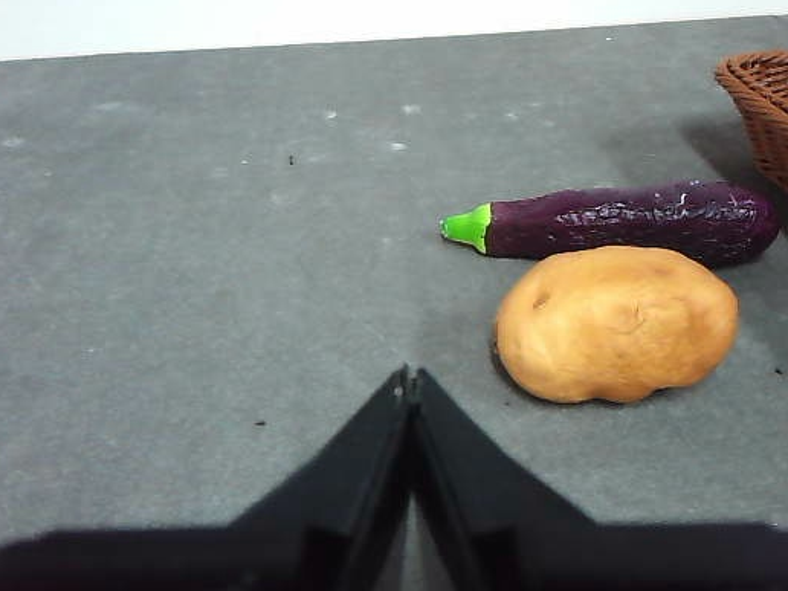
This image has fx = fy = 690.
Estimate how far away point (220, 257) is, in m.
0.384
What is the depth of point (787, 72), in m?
0.454
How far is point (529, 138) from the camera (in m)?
0.510
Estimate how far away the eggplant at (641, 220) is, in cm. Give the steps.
Real size: about 15.9 cm
Opposite edges: (465, 213), (779, 226)
Apparent size = sqrt((779 - 465)^2 + (226 - 213)^2) = 314 px
Distance from the camera = focal length * real size / apparent size = 690 * 15.9 / 314 = 34.9 cm
